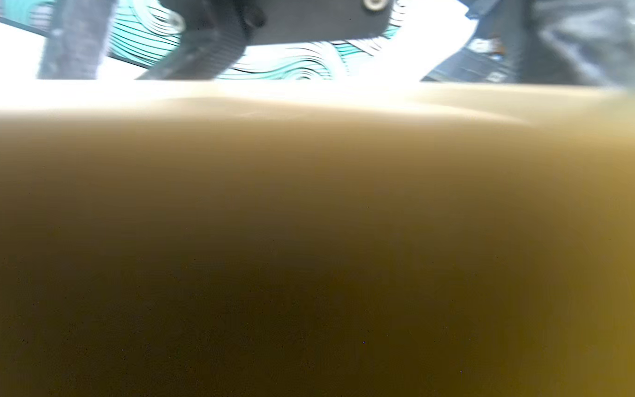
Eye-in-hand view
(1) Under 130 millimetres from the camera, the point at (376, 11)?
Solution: Yes.
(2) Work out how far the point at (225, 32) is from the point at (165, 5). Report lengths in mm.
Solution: 21
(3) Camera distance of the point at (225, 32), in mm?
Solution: 96
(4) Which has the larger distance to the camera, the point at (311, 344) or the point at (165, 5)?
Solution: point at (165, 5)
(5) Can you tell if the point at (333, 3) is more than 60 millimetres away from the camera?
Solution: Yes.
